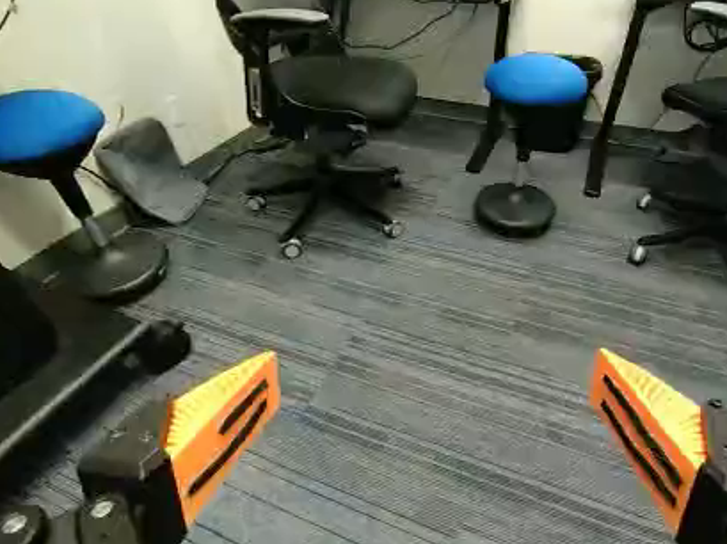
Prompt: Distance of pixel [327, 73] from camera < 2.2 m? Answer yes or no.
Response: yes

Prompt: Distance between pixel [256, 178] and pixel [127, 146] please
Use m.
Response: around 0.52 m

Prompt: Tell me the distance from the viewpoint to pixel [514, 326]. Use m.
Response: around 1.23 m

